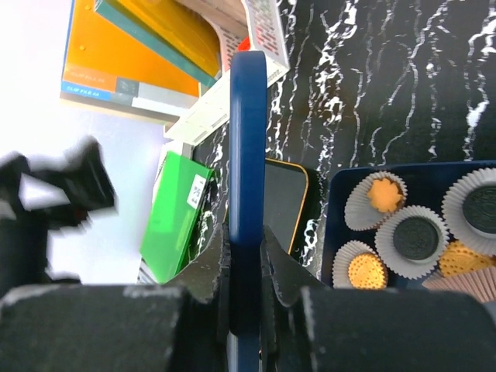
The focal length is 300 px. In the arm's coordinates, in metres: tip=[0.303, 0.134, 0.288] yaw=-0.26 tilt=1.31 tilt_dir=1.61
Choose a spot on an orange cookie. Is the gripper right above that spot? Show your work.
Orange cookie: at (367, 273)
Where the gripper would land: (436, 255)
Offset right in the image ≈ -0.081 m
Offset up in the image ≈ -0.014 m
Image right, in the arm's axes = (cos(yaw), sin(yaw)) = (cos(-0.26), sin(-0.26)) = (0.966, -0.257)
Image up, in the arm's axes = (-sin(yaw), cos(yaw)) = (0.257, 0.966)
Move = offset right × image right + offset up × image up = -0.081 × (0.966, -0.257) + (-0.014) × (0.257, 0.966) = (-0.082, 0.007) m
Goal = tip + move = (0.303, 0.134) + (-0.082, 0.007) = (0.221, 0.141) m
Distance to move = √((-0.082)² + 0.007²) = 0.082 m
Lined up (within 0.02 m)? 0.082 ≥ 0.02, so no
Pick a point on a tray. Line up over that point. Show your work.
Tray: at (428, 180)
Where the gripper would land: (436, 255)
Offset right in the image ≈ 0.004 m
Offset up in the image ≈ 0.082 m
Image right, in the arm's axes = (cos(yaw), sin(yaw)) = (cos(-0.26), sin(-0.26)) = (0.966, -0.257)
Image up, in the arm's axes = (-sin(yaw), cos(yaw)) = (0.257, 0.966)
Move = offset right × image right + offset up × image up = 0.004 × (0.966, -0.257) + 0.082 × (0.257, 0.966) = (0.025, 0.078) m
Goal = tip + move = (0.303, 0.134) + (0.025, 0.078) = (0.328, 0.212) m
Distance to move = √(0.025² + 0.078²) = 0.082 m
Lined up to begin with (within 0.02 m)? 0.082 ≥ 0.02, so no
